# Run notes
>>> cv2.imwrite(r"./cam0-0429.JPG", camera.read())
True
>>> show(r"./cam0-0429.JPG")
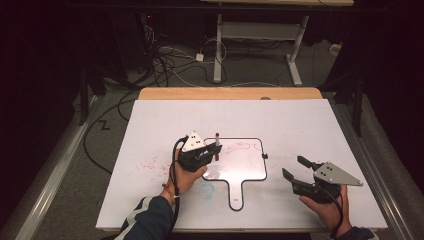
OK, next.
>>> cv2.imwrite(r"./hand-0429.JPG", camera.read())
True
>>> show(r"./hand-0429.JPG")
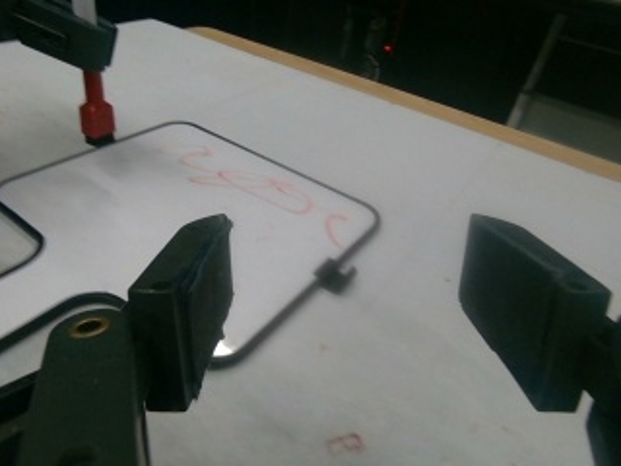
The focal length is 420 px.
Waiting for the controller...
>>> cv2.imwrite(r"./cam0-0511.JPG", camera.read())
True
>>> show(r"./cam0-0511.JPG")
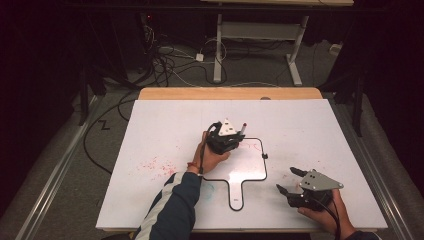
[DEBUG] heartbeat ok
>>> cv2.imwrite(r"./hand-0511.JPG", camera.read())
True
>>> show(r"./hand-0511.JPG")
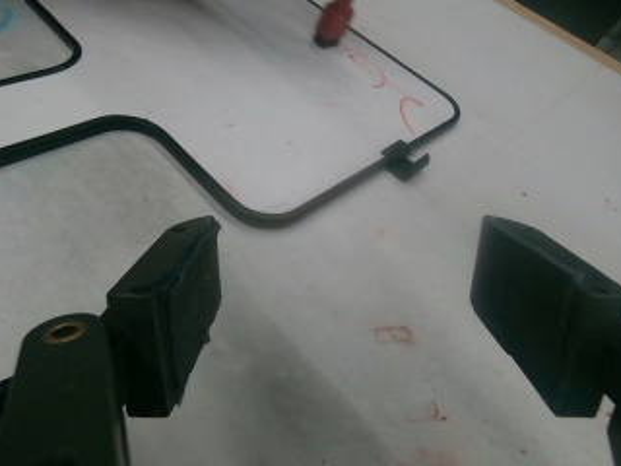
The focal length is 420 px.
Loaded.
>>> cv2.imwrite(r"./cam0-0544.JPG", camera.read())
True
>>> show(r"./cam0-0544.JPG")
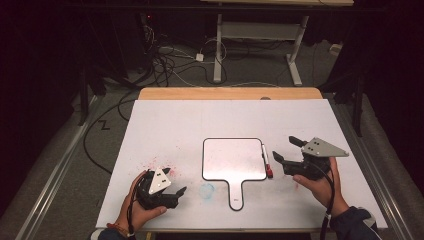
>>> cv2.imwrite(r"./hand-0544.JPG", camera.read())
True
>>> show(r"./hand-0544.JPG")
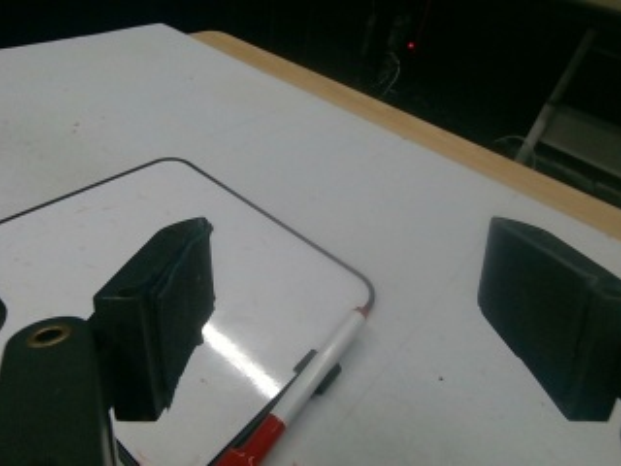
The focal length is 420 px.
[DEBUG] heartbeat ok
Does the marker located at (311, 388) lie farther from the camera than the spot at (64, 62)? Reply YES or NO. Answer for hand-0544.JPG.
NO.
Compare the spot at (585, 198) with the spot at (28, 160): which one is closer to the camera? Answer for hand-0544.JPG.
The spot at (28, 160).
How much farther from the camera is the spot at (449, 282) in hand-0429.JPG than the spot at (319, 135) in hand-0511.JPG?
46 mm.
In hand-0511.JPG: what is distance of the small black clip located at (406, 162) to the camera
~200 mm.
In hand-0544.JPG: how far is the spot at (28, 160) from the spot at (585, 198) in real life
~499 mm.
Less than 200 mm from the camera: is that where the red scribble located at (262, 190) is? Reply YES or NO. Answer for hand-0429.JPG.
NO.
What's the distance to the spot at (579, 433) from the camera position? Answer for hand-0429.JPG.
~179 mm.
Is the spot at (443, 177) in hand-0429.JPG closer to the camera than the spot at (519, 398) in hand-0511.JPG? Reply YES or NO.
NO.
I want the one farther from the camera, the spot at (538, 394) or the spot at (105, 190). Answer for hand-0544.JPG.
The spot at (105, 190).
